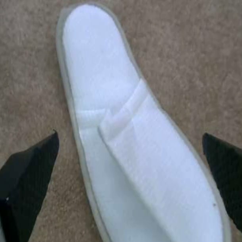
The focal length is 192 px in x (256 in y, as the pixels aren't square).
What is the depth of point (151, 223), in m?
0.155
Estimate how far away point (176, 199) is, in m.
0.156
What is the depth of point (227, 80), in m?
0.224
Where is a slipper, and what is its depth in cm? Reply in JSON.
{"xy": [130, 171], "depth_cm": 16.4}
